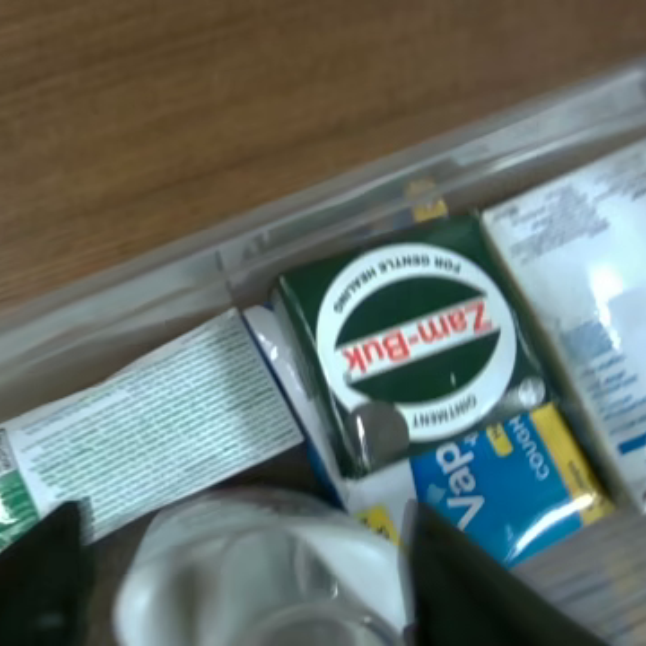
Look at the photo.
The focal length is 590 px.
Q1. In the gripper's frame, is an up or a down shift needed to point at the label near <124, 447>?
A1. down

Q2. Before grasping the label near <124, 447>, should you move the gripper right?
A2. no

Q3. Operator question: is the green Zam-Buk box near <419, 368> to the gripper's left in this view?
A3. no

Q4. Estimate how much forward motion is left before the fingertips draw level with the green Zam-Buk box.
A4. 0.069 m

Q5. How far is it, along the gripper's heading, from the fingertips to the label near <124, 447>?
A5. 0.076 m

